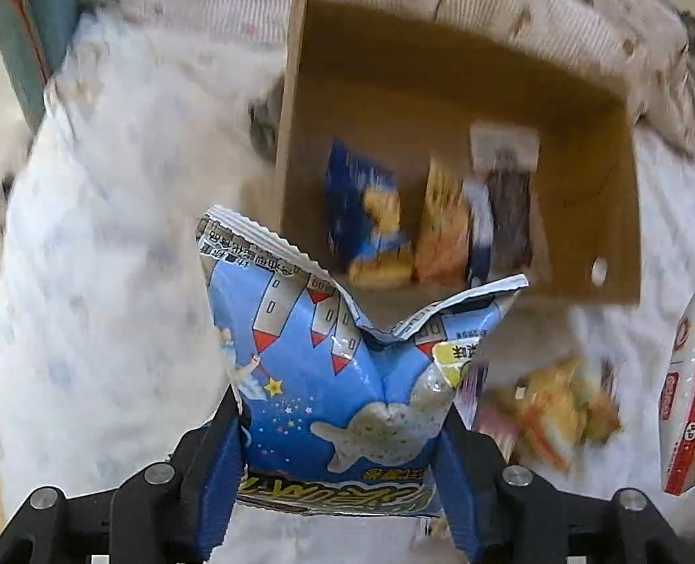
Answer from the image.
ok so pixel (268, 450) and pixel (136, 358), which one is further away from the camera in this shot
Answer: Pixel (136, 358).
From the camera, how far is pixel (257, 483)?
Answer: 0.098 m, roughly.
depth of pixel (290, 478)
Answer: Around 0.097 m.
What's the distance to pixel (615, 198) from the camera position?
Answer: Maybe 0.289 m.
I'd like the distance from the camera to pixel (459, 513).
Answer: Roughly 0.072 m from the viewpoint.
